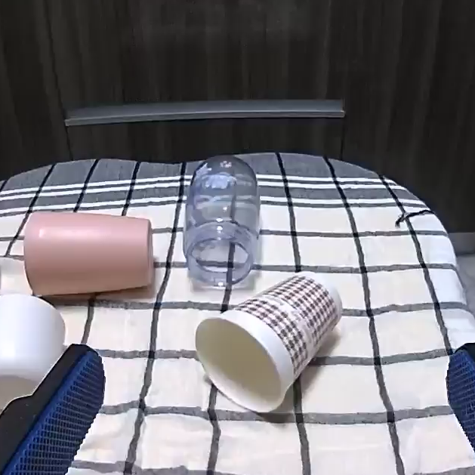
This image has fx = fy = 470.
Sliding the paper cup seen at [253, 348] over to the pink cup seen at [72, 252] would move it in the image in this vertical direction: up.
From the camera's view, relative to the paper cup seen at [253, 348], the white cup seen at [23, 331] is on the left.
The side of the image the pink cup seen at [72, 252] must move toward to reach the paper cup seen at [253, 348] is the right.
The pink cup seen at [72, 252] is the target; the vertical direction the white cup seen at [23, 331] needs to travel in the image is up.
